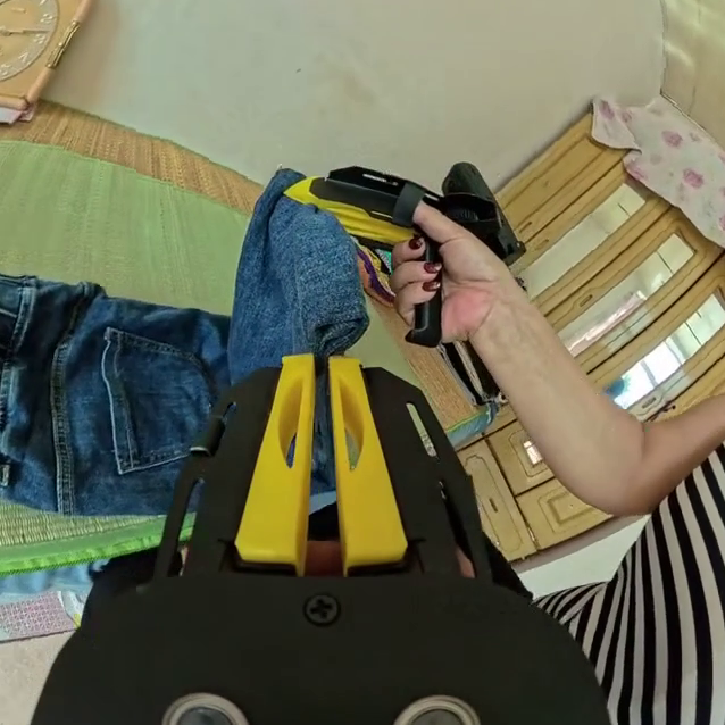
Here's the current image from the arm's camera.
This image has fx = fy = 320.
please estimate depth for point [575, 549]
A rough figure will do. Don't use digits.
Answer: one hundred seventy-seven centimetres
please estimate depth for point [109, 164]
A rough figure will do. Don't use digits.
Answer: sixty centimetres
please estimate depth for point [525, 169]
A rough figure will do. Don't use digits.
Answer: two hundred six centimetres
please estimate depth for point [374, 478]
A rough figure will do. Don't use digits.
Answer: eight centimetres
please estimate depth for point [263, 149]
A rough figure will do. Don't use digits.
Answer: one hundred fifteen centimetres
please estimate depth for point [599, 265]
A rough figure will do. Don't use digits.
Answer: one hundred eighty-seven centimetres
